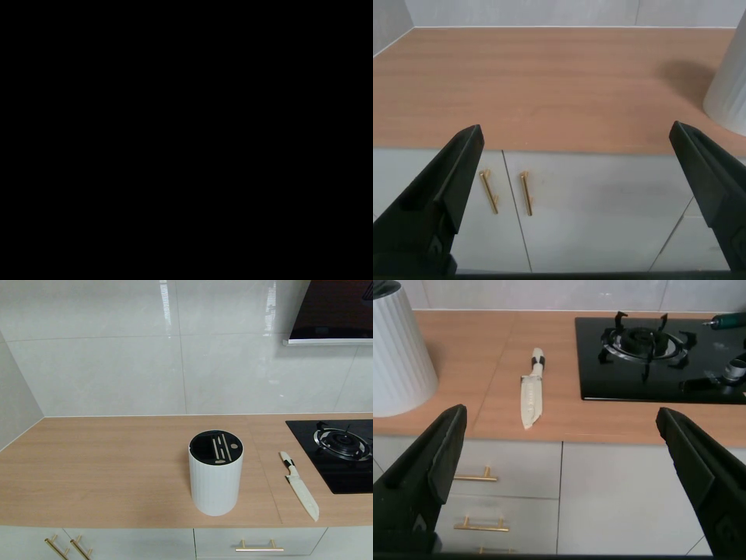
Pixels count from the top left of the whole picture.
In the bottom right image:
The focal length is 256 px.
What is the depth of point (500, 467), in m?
0.53
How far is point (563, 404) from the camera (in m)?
0.49
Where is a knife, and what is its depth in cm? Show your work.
Position in the image: (532, 397)
Opposite edges: (521, 387), (542, 389)
Size in the image = sqrt((542 - 521)^2 + (389 - 387)^2) = 21 px
Real size: about 4.3 cm
Depth = focal length * real size / size in the image = 256 * 4.3 / 21 = 52.4 cm
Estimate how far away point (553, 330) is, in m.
0.76
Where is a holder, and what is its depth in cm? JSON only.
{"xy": [375, 350], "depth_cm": 39.4}
